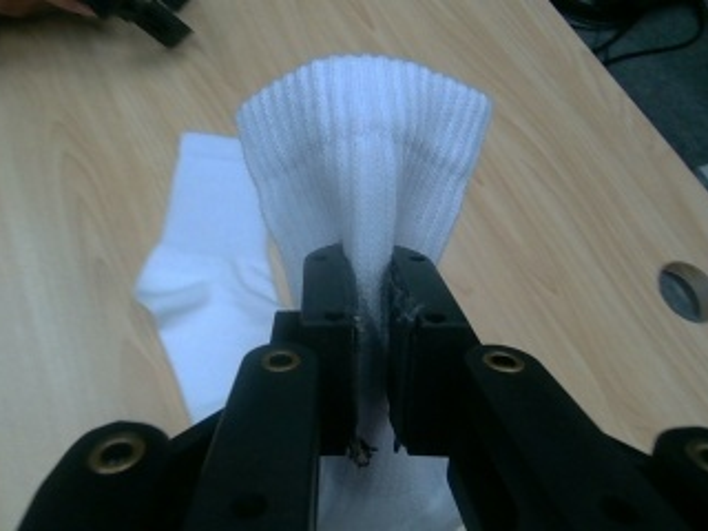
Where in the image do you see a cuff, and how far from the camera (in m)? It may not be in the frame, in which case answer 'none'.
(361,167), 0.110 m
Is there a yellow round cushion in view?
no
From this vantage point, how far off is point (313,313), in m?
0.080 m
